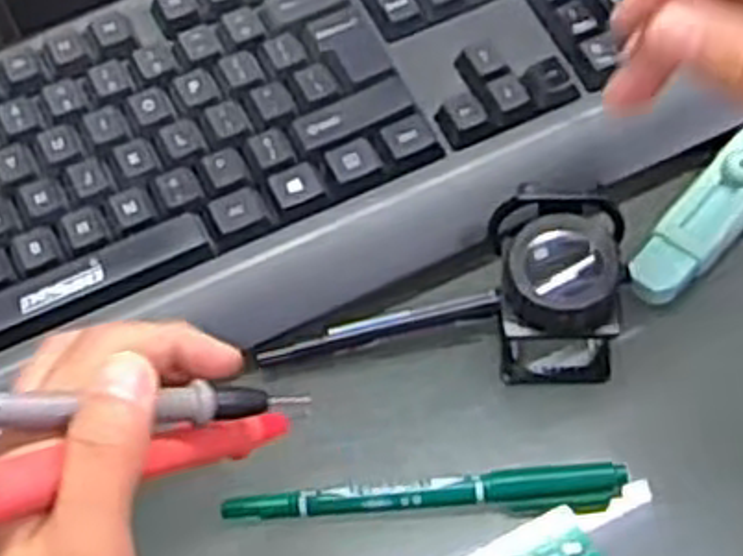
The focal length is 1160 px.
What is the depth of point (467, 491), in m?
0.399
